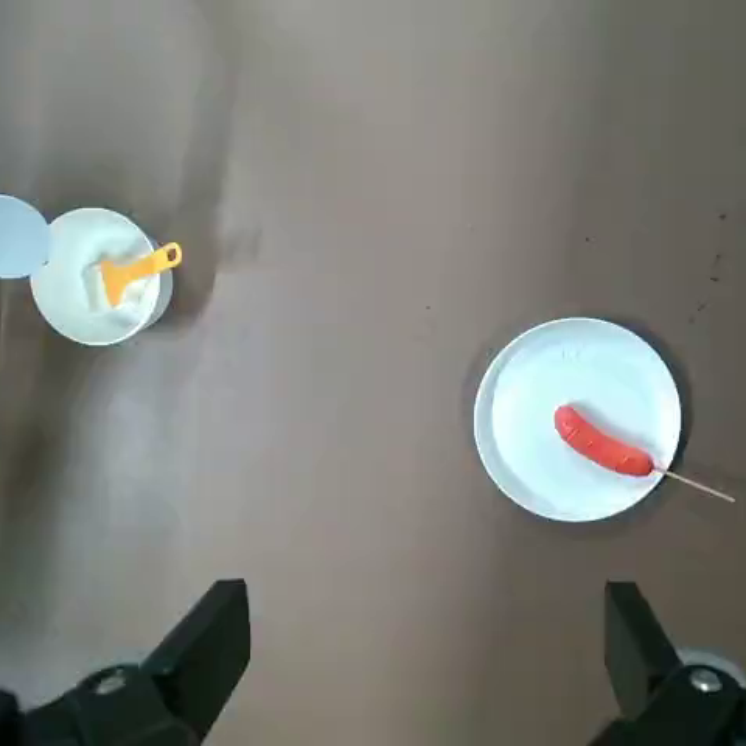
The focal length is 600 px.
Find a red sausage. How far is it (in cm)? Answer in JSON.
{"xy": [625, 459], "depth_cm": 52.3}
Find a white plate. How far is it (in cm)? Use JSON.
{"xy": [591, 364], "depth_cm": 54.3}
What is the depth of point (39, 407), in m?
0.577
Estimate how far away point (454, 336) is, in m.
0.552
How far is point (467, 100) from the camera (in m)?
0.533
